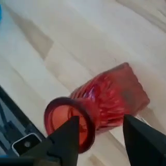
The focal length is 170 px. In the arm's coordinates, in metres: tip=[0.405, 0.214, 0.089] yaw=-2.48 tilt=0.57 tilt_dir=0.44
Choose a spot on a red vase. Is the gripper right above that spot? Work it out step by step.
Red vase: at (111, 101)
Spot straight below the gripper: (102, 121)
Gap right in the picture ≈ -0.003 m
Gap up in the picture ≈ 0.010 m
Picture right, in the arm's axes = (cos(yaw), sin(yaw)) = (cos(-2.48), sin(-2.48)) = (-0.789, -0.614)
Picture up, in the arm's axes = (-sin(yaw), cos(yaw)) = (0.614, -0.789)
Move = gap right × picture right + gap up × picture up = -0.003 × (-0.789, -0.614) + 0.010 × (0.614, -0.789) = (0.009, -0.006) m
New position = tip + move = (0.405, 0.214) + (0.009, -0.006) = (0.414, 0.208) m
Length of the move = √(0.009² + (-0.006)²) = 0.011 m
Lined up (within 0.02 m)? 0.011 < 0.02, so yes
